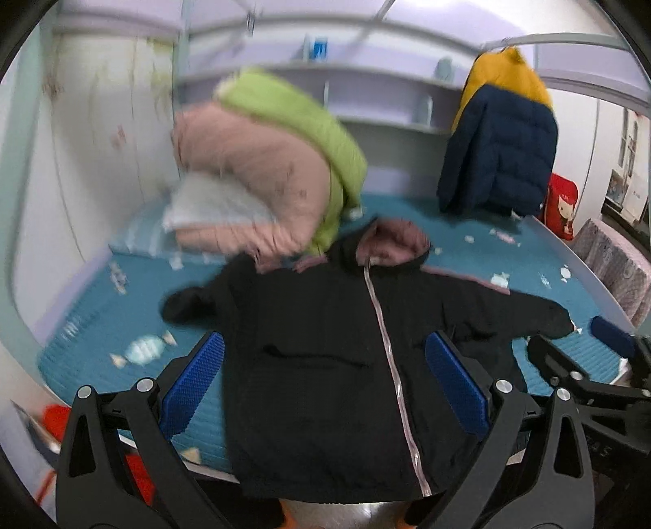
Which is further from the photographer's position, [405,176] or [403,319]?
[405,176]

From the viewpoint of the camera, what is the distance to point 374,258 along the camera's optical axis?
69.5cm

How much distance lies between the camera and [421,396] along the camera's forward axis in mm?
380

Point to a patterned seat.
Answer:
(618, 269)

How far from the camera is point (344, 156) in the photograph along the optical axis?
0.740 meters

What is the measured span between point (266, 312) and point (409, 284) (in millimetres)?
379

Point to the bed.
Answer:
[101,326]

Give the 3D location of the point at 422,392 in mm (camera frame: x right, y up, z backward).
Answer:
(176, -240, -387)

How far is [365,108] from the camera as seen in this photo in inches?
38.39

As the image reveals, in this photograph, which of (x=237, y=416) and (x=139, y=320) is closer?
(x=237, y=416)

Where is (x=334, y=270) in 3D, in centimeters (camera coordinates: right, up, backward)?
(2.3, -2.5, -66.9)

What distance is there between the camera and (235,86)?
22.95 inches

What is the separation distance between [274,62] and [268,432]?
130.1 cm

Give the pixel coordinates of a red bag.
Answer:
[563,204]

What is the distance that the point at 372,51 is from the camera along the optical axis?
2.714ft

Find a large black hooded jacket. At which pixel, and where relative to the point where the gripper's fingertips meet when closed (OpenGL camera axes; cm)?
(325, 358), offset (-0.1, -14.5, -30.7)

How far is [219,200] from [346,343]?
1.715 feet

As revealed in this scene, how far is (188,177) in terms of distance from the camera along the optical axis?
687 millimetres

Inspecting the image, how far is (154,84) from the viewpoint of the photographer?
2.182 ft

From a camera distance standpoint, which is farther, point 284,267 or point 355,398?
point 284,267

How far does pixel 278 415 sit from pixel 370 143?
1165 mm
